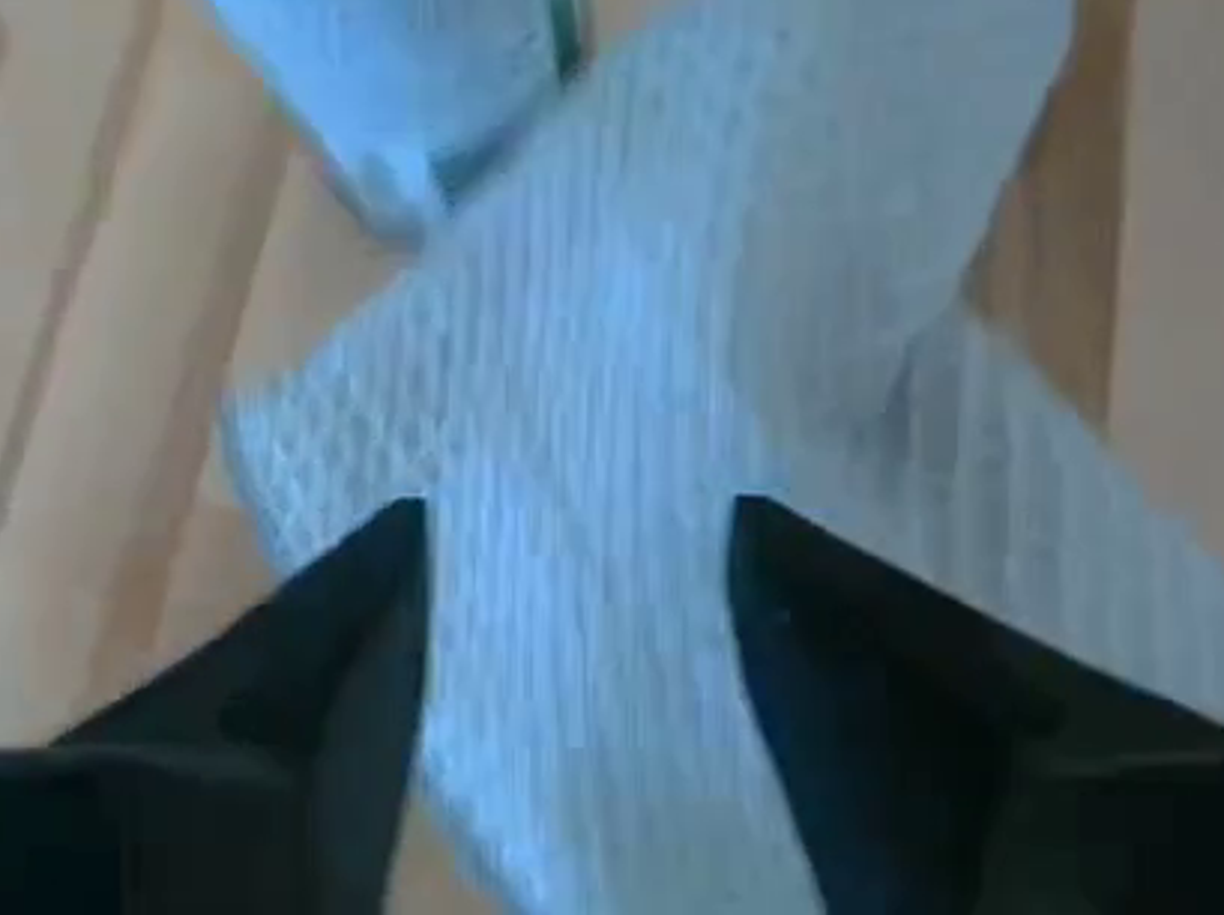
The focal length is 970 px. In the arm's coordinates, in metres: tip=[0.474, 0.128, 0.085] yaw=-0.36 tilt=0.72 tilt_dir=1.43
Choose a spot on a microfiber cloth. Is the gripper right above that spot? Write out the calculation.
Microfiber cloth: at (671, 336)
Going straight down, the gripper lands at: (622, 604)
Offset right in the image ≈ 0.011 m
Offset up in the image ≈ 0.046 m
Image right, in the arm's axes = (cos(yaw), sin(yaw)) = (cos(-0.36), sin(-0.36)) = (0.936, -0.352)
Image up, in the arm's axes = (-sin(yaw), cos(yaw)) = (0.352, 0.936)
Move = offset right × image right + offset up × image up = 0.011 × (0.936, -0.352) + 0.046 × (0.352, 0.936) = (0.026, 0.039) m
New position = tip + move = (0.474, 0.128) + (0.026, 0.039) = (0.500, 0.167) m
Distance to move = √(0.026² + 0.039²) = 0.047 m
Lined up (within 0.02 m)? 0.047 ≥ 0.02, so no
